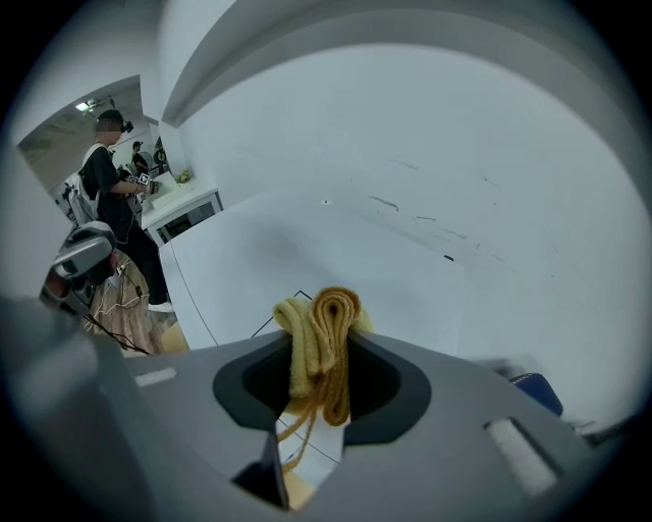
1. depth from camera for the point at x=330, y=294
It's roughly 99 millimeters from the lens.
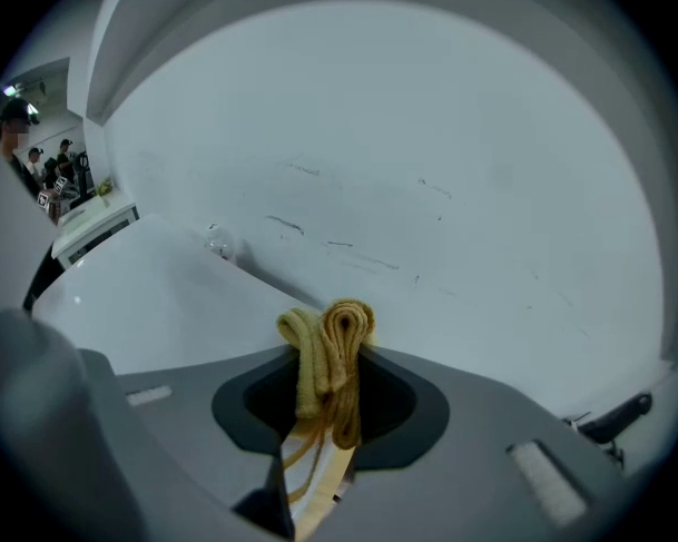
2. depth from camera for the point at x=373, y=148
It's roughly 172 millimeters from the lens.
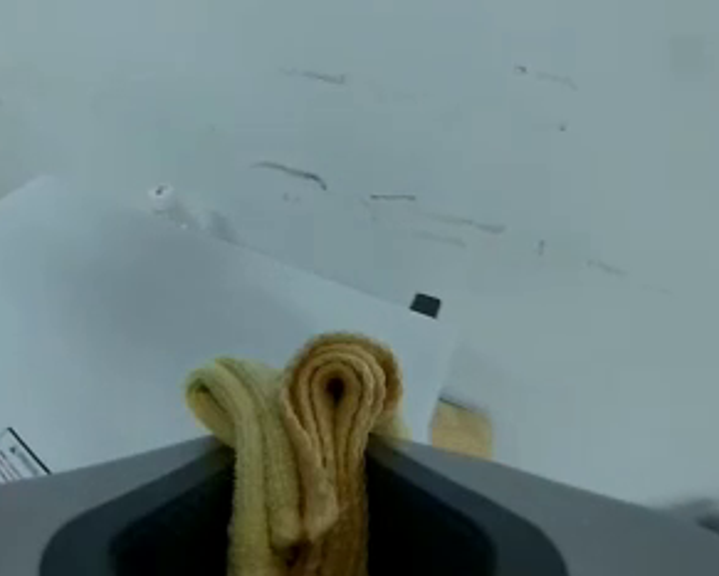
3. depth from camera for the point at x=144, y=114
It's roughly 375 millimeters from the lens.
